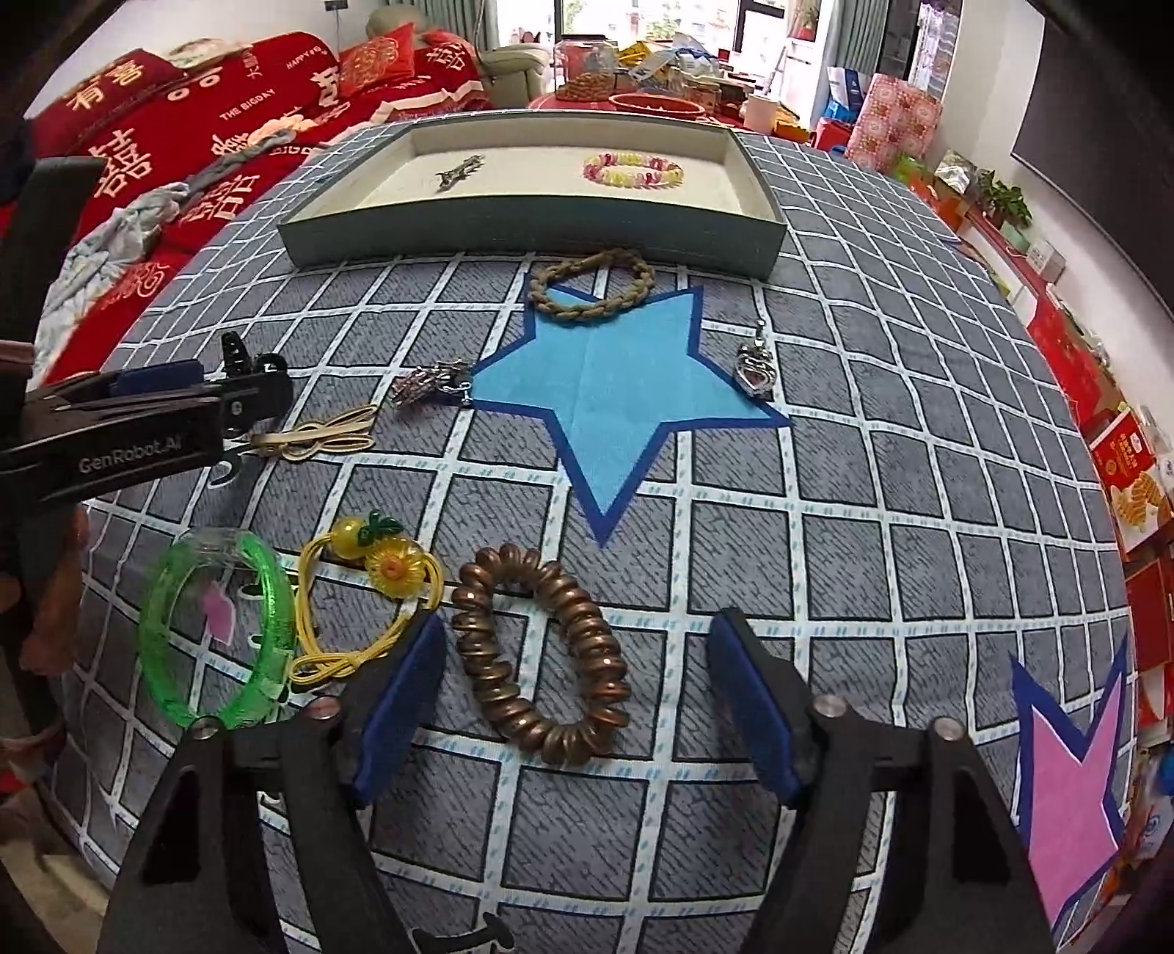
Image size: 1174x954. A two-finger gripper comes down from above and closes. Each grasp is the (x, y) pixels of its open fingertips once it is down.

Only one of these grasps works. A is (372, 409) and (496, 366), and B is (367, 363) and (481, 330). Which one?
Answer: A

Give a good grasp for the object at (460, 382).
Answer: [[340, 416], [532, 361]]

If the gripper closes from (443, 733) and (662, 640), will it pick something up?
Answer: Yes

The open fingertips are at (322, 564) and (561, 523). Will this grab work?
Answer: No

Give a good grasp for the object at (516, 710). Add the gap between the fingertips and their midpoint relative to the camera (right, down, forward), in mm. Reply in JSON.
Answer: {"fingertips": [[433, 691], [643, 612]], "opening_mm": 61, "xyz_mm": [-10, 41, 115]}

